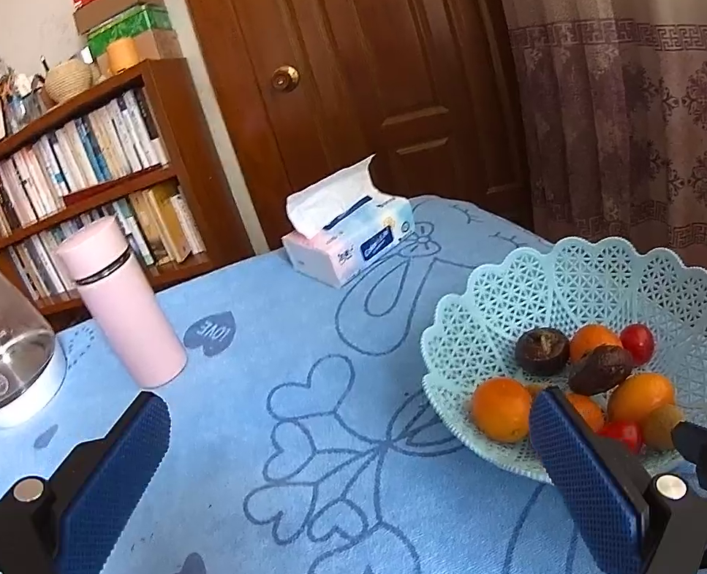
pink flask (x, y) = (123,308)
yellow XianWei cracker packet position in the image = Yellow XianWei cracker packet not visible.
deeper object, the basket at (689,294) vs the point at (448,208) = point at (448,208)
